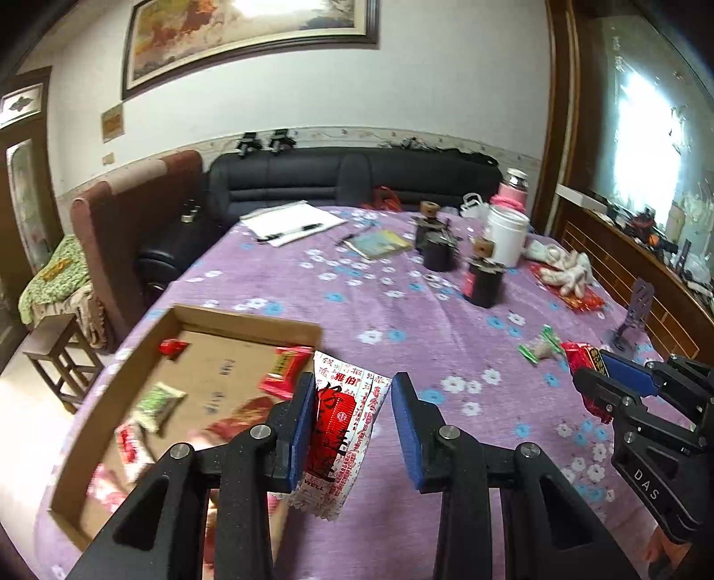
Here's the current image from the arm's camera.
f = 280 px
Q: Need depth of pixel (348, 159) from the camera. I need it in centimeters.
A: 132.6 centimeters
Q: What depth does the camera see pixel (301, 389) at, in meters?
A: 0.102 meters
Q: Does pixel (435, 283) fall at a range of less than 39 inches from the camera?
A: Yes
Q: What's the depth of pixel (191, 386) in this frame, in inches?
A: 9.5 inches
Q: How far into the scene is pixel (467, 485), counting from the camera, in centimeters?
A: 5.4 centimeters
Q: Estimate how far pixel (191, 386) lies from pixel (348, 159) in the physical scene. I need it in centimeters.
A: 140.0 centimeters
